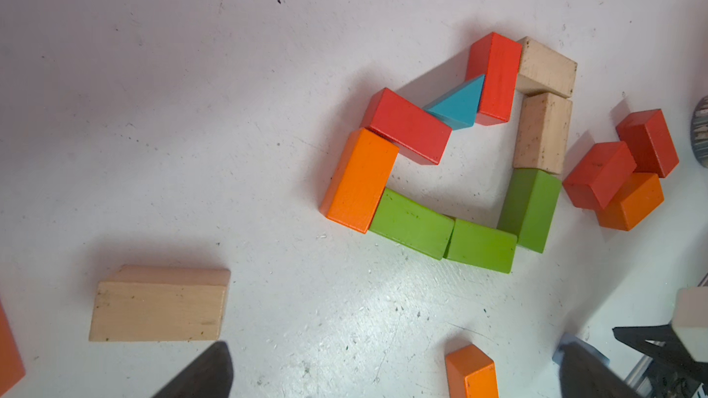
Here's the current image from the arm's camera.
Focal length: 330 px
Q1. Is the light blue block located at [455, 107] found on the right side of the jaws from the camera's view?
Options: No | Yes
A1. Yes

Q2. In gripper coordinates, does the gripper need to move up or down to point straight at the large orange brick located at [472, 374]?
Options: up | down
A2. down

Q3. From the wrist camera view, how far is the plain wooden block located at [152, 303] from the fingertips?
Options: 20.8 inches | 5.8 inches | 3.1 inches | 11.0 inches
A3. 5.8 inches

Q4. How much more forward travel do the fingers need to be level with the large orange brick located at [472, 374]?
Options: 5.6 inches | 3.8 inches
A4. 3.8 inches

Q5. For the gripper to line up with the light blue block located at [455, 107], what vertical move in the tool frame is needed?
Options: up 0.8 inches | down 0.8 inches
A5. up 0.8 inches

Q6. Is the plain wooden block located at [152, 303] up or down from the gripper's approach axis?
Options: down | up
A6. down

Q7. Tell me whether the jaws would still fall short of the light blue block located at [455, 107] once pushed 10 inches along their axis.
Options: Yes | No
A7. No

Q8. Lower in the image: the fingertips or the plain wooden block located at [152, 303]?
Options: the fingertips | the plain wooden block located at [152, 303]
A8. the fingertips

